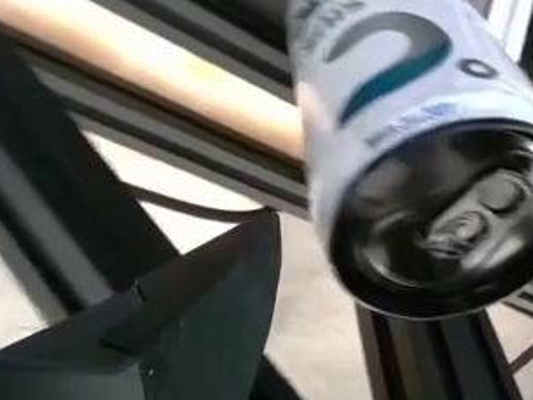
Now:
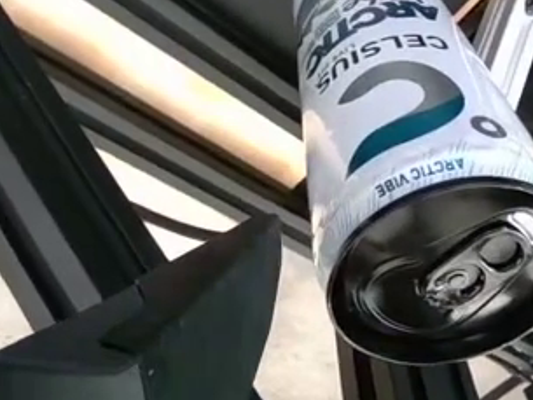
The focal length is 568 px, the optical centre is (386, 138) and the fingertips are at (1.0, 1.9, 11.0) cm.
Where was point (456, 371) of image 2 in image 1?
[479, 326]
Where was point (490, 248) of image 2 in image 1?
[491, 193]
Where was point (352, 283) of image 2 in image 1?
[352, 241]
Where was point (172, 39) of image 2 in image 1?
[161, 20]
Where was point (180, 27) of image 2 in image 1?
[169, 7]
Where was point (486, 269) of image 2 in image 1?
[490, 216]
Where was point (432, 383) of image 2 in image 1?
[454, 340]
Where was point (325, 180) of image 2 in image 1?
[316, 140]
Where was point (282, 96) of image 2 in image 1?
[276, 66]
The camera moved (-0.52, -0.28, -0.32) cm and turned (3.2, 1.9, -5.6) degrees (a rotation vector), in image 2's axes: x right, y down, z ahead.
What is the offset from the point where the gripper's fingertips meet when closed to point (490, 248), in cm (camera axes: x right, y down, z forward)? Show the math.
In image 1: (491, 193)
Lens distortion: small
With the camera's turn undone = (491, 193) rotated by (-3.2, -1.9, 5.6) degrees = (465, 234)
Disparity in x = 465 - 490 = -25 px
Pixels from centre = 465 - 386 = 79 px
Depth = (focal length * move right - pixels from centre * move ahead) / disparity = (568 * (-0.52) - 79 * (-0.32)) / (-25) = (-295.36 - (-25.28)) / (-25) = -270.08 / (-25) = 10.8 cm
Right of the camera = (x - centre x) * depth / focal length = (490 - 386) * 10.8 / 568 = 2.0 cm
Down from the camera = (y - centre y) * depth / focal length = (248 - 138) * 10.8 / 568 = 2.1 cm
From the fingertips = (right, down, depth) - fingertips = (2.0, 2.1, 10.8) - (1.0, 1.9, 11.0) = (1.0, 0.2, -0.2) cm
Between the fingers? yes
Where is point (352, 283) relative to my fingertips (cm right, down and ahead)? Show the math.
In image 1: (352, 241)
Lens distortion: small
With the camera's turn undone = (352, 241) rotated by (-3.2, -1.9, 5.6) degrees = (321, 270)
Disparity in x = 321 - 352 = -31 px
Pixels from centre = 321 - 386 = -65 px
Depth = (focal length * move right - pixels from centre * move ahead) / disparity = (568 * (-0.52) - (-65) * (-0.32)) / (-31) = (-295.36 - 20.8) / (-31) = -316.16 / (-31) = 10.2 cm
Right of the camera = (x - centre x) * depth / focal length = (352 - 386) * 10.2 / 568 = -0.6 cm
Down from the camera = (y - centre y) * depth / focal length = (283 - 138) * 10.2 / 568 = 2.6 cm
From the fingertips = (right, down, depth) - fingertips = (-0.6, 2.6, 10.2) - (1.0, 1.9, 11.0) = (-1.6, 0.7, -0.8) cm
Between the fingers? yes
